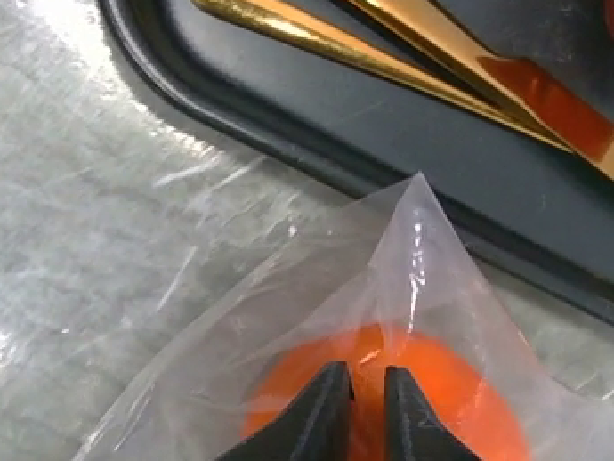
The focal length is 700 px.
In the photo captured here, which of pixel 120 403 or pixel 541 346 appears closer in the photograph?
pixel 120 403

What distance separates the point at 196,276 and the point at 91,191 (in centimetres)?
3.5

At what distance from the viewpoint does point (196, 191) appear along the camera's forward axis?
0.20 metres

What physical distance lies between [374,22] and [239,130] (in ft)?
0.19

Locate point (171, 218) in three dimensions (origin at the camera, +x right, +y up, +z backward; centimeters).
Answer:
(-3.6, 0.3, -19.7)

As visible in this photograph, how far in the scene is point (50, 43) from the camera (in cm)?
18.7

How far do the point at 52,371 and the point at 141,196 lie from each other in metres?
0.05

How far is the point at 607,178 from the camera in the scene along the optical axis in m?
0.23

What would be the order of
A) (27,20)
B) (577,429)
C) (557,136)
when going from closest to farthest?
(27,20) → (557,136) → (577,429)

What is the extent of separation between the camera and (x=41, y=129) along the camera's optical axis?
0.19 m

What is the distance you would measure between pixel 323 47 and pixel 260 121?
0.03 meters

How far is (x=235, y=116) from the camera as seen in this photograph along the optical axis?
17.7 cm

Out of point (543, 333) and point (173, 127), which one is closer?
point (173, 127)

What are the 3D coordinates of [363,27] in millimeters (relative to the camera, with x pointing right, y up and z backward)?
(17, 58, -204)

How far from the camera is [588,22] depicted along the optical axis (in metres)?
0.22

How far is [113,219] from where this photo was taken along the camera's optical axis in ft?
0.64

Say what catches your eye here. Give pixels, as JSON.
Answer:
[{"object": "smooth orange", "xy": [442, 374]}]

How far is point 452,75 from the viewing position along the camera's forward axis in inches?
8.23
